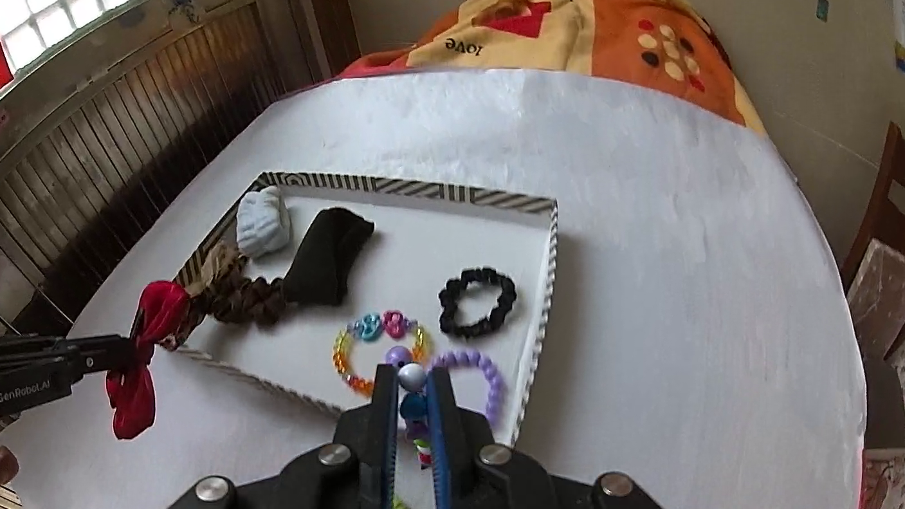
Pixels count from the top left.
Query: What's the actual width across the black scrunchie? (Unit: m) Number only.
Result: 0.058
Query: What depth does the camera see the tray at? (Unit: m) Number only.
Result: 0.374
Query: Which sits closer to the camera, the red bow clip or the black scrunchie, in this frame?
Result: red bow clip
Query: What's the z-distance of the patterned orange cloth from the camera? (Unit: m) Number only.
Result: 0.500
